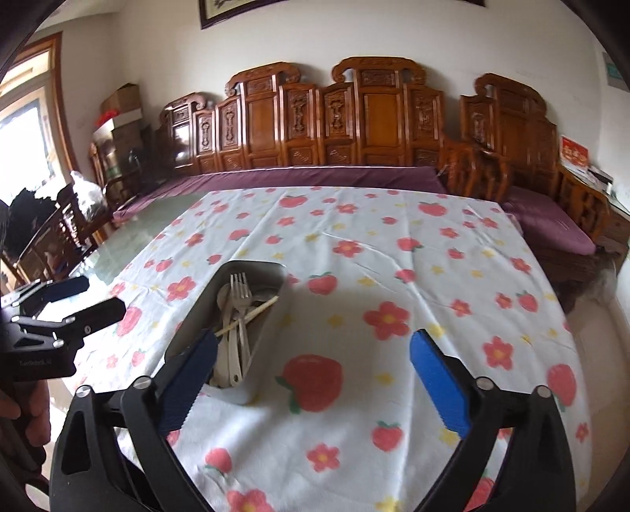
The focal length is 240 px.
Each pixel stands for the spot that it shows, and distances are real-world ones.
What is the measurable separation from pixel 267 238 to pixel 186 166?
150.9 centimetres

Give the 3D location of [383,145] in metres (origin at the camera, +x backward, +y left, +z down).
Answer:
(-1.155, -0.376, -0.645)

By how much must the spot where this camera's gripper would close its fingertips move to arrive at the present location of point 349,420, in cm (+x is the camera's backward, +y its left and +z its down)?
(-9.9, -3.9, 13.6)

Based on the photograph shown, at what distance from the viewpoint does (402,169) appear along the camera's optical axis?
1.119 metres

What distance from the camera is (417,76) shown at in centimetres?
90.5

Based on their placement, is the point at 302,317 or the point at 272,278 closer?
the point at 302,317

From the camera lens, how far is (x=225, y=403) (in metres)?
0.253

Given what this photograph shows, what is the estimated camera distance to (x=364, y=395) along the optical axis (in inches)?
9.89

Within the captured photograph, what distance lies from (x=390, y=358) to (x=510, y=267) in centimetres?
33.7

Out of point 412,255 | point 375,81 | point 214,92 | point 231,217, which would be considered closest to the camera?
point 412,255

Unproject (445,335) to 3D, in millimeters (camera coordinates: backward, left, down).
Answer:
(-296, -185, 98)

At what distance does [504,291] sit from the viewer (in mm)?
333

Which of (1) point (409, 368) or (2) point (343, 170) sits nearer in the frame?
(1) point (409, 368)

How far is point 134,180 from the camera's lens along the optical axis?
4.650ft

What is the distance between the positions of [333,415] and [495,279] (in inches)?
14.49

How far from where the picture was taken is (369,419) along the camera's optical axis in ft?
0.744

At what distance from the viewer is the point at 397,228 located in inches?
20.24

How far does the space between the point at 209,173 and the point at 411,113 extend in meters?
1.351

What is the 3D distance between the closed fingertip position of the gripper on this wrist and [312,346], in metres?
0.198

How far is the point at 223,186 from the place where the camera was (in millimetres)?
1213

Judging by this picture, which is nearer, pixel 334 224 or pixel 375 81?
pixel 334 224

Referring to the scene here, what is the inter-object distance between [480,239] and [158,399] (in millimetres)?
592

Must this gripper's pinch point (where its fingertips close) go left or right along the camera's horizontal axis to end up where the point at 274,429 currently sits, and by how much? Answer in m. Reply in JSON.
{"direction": "left", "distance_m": 0.045}

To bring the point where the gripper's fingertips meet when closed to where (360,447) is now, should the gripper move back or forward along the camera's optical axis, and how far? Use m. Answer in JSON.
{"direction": "forward", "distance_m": 0.073}

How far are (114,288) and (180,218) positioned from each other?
0.325m

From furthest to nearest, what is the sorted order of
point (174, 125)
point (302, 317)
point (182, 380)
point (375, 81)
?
point (174, 125) > point (375, 81) > point (302, 317) > point (182, 380)

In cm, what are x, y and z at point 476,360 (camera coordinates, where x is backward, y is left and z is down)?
(-25.4, -21.9, 12.8)
